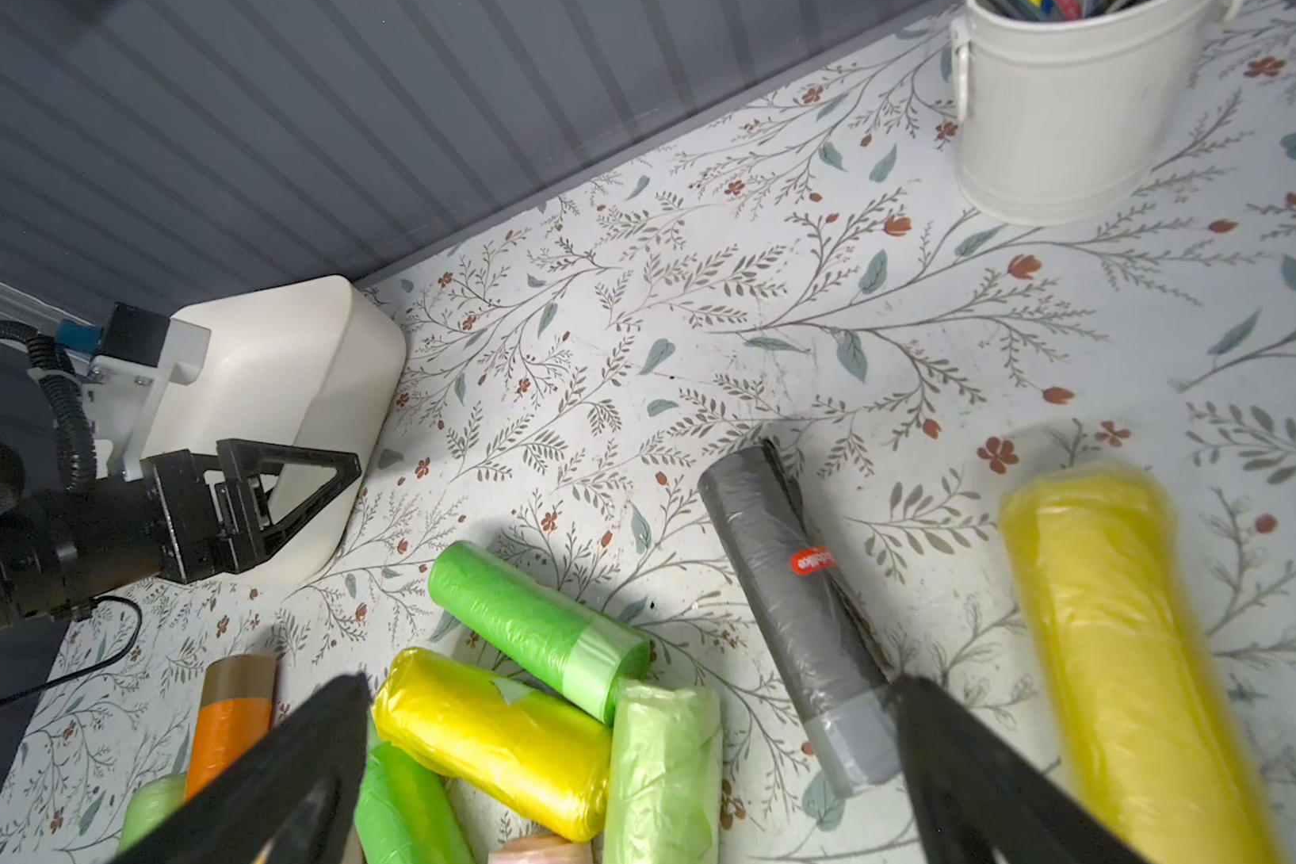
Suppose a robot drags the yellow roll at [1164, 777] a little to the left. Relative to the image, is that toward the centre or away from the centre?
toward the centre

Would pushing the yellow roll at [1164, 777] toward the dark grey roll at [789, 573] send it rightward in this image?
no

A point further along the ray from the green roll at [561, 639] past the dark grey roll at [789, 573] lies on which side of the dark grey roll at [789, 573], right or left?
right

